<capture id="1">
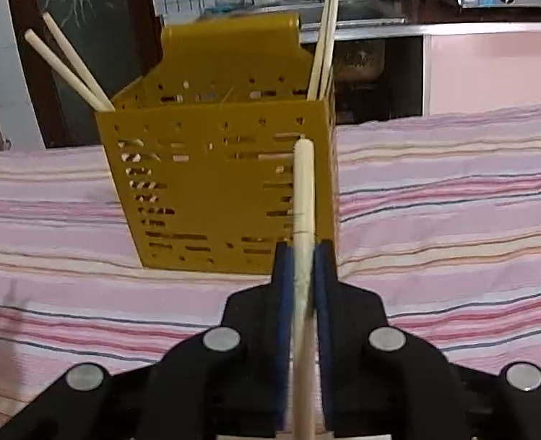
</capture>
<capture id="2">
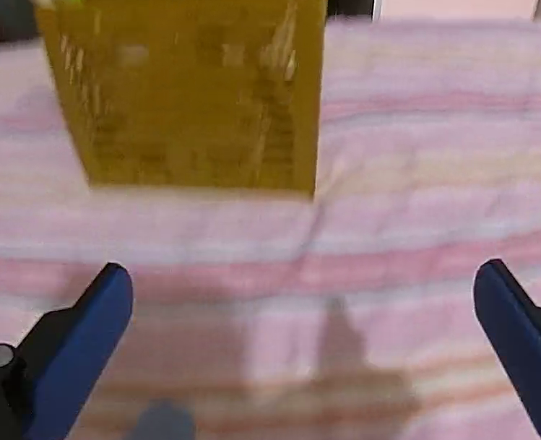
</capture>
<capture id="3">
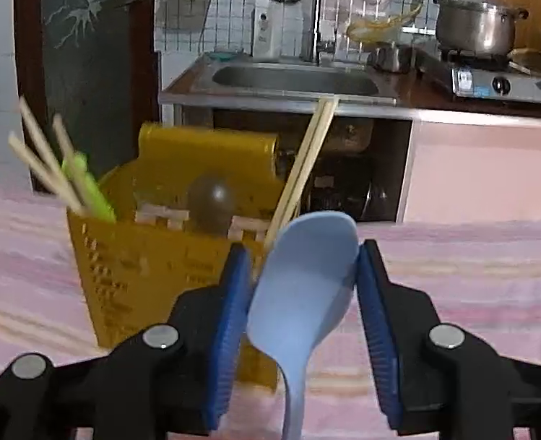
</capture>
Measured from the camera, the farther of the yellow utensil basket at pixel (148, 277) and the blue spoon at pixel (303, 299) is the yellow utensil basket.
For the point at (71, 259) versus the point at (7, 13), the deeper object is the point at (7, 13).
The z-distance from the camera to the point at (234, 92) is 1.02 meters.
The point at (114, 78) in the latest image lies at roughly 1.57 meters from the camera.
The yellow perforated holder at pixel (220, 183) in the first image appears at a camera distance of 0.28 meters.
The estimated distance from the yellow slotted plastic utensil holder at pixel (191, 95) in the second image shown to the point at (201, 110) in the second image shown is 0.01 meters.
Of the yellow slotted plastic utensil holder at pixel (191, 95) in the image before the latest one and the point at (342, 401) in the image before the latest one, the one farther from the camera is the yellow slotted plastic utensil holder at pixel (191, 95) in the image before the latest one.
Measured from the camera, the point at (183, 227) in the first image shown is 0.31 meters away.
